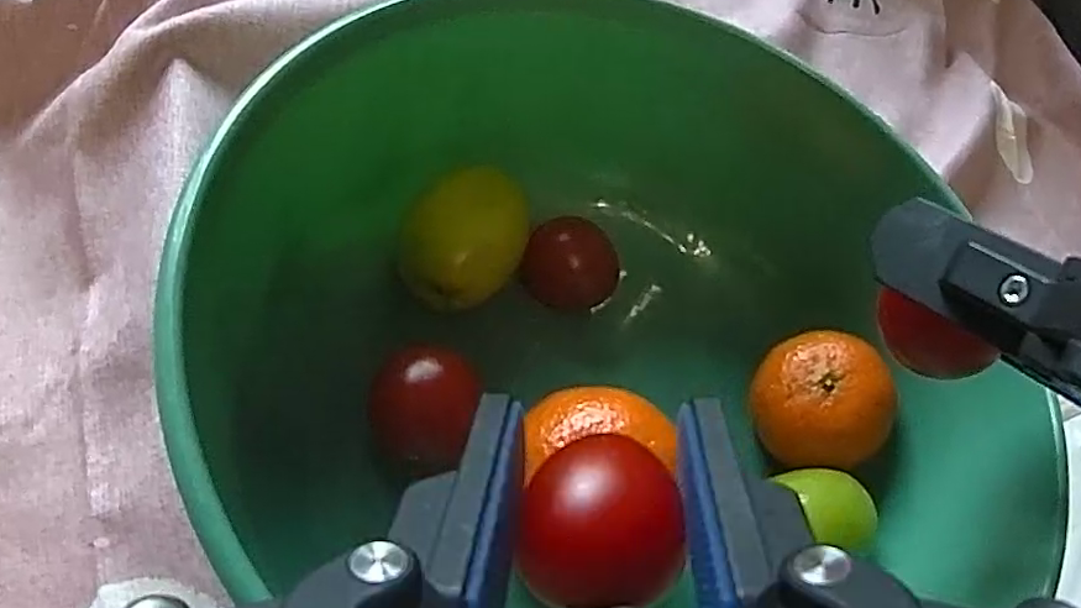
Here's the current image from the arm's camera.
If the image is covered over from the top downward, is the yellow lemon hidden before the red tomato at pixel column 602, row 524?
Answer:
yes
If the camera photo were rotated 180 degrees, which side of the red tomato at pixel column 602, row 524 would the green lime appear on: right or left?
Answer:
left
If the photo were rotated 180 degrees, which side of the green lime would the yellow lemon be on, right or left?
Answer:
right
